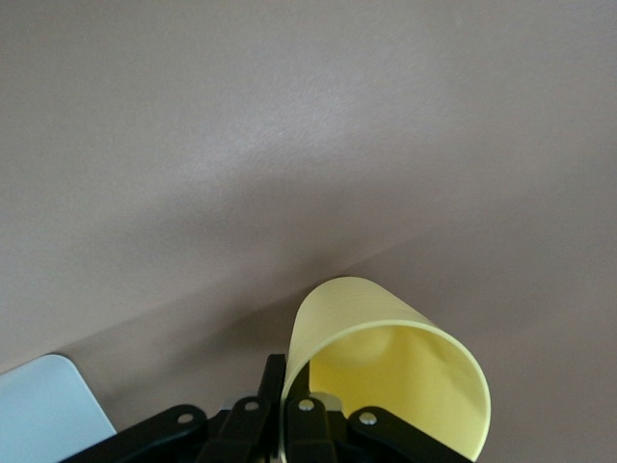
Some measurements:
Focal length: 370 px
(1) please estimate depth for the spot at pixel (168, 64)
Roughly is fine. Tell me briefly.
Solution: Roughly 190 millimeters.
(2) What's the distance to the cup at pixel (390, 376) from the camera position? Roughly is fine. Tell me briefly.
Solution: Maybe 196 millimeters.
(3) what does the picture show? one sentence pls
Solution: A black gripper is at the rim of a yellow cup against a plain greyish-beige background, with part of a pale blue object at the lower left.
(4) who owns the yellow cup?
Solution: Can't tell who owns it from the photo.
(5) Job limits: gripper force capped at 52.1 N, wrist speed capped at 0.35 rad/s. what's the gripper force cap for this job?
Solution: The gripper force cap is 52.1 N.
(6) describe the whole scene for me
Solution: A yellow cup lies tilted at the bottom of the view, with its open end facing the camera and black gripper fingers at its rim. A pale blue object with a rounded corner is partly visible at the lower left. The rest is a plain greyish-beige surface with soft shadows.
(7) Which object, the spot at pixel (510, 317) or the spot at pixel (336, 409), has more distance to the camera? Answer in a sentence.
Solution: The spot at pixel (510, 317) sits farther back.
(8) Depth of the spot at pixel (473, 71) from the viewer? Roughly is fine. Answer in a sentence.
Solution: The camera is 200 millimeters from the spot at pixel (473, 71).
